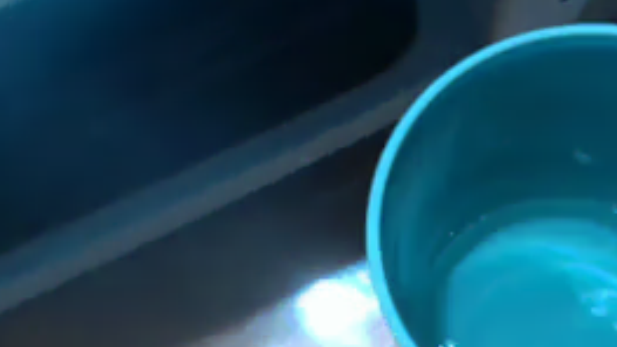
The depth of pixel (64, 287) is 410 millimetres.
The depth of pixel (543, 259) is 200 millimetres.
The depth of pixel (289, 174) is 419 millimetres.
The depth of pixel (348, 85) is 373 millimetres.
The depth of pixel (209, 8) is 379 millimetres.
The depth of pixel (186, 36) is 377 millimetres.
